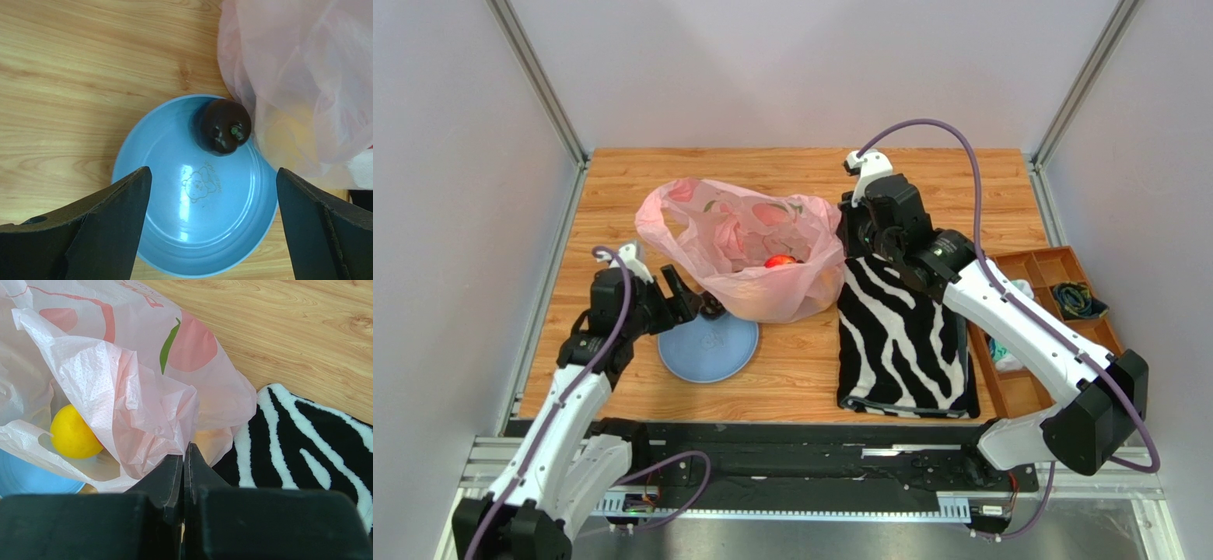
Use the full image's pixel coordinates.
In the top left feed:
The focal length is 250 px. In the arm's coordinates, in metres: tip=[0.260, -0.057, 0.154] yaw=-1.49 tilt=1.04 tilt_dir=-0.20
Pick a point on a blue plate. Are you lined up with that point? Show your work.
Blue plate: pixel (196, 234)
Where the gripper would land if it went straight down: (158, 170)
Gap right in the image ~ 0.048 m
Gap up in the image ~ -0.073 m
Image right, in the arm's axes = (cos(yaw), sin(yaw)) = (cos(-1.49), sin(-1.49)) = (0.081, -0.997)
Image up, in the arm's axes = (-sin(yaw), cos(yaw)) = (0.997, 0.081)
Move = gap right * image right + gap up * image up = 0.048 * (0.081, -0.997) + (-0.073) * (0.997, 0.081) = (-0.069, -0.054) m
Target = tip + move = (0.260, -0.057) + (-0.069, -0.054) = (0.191, -0.111) m
Distance to move = sqrt((-0.069)**2 + (-0.054)**2) = 0.088 m
Lined up (within 0.02 m)? 0.088 >= 0.02, so no
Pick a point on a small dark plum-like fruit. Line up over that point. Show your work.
Small dark plum-like fruit: pixel (223, 125)
Where the gripper would land if it went straight down: (158, 170)
Gap right in the image ~ 0.052 m
Gap up in the image ~ 0.046 m
Image right, in the arm's axes = (cos(yaw), sin(yaw)) = (cos(-1.49), sin(-1.49)) = (0.081, -0.997)
Image up, in the arm's axes = (-sin(yaw), cos(yaw)) = (0.997, 0.081)
Move = gap right * image right + gap up * image up = 0.052 * (0.081, -0.997) + 0.046 * (0.997, 0.081) = (0.050, -0.048) m
Target = tip + move = (0.260, -0.057) + (0.050, -0.048) = (0.310, -0.105) m
Distance to move = sqrt(0.050**2 + (-0.048)**2) = 0.069 m
Lined up before moving (within 0.02 m)? 0.069 >= 0.02, so no
